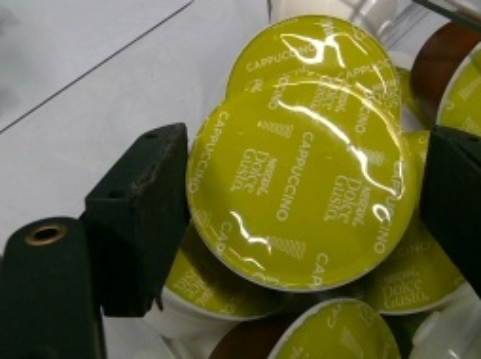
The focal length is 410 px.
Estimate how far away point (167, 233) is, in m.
0.077
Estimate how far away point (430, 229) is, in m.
0.086
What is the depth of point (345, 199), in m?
0.081
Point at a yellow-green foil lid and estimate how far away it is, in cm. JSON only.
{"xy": [300, 174], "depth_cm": 8.3}
